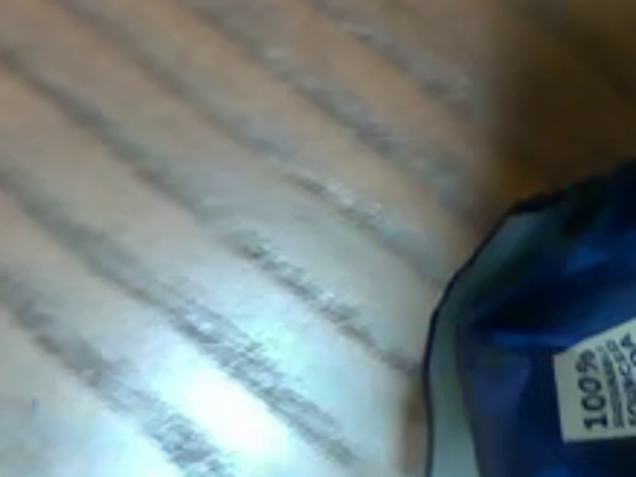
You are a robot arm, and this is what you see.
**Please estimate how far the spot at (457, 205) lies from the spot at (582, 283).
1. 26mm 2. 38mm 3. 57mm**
1

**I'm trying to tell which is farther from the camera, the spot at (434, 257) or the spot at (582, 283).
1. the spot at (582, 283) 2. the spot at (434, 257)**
2

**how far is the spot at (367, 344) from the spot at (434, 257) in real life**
14mm

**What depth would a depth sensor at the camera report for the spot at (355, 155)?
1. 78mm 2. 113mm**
2

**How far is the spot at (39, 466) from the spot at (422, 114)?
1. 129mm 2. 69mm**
2

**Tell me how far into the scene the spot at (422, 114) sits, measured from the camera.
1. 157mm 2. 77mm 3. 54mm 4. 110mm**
4

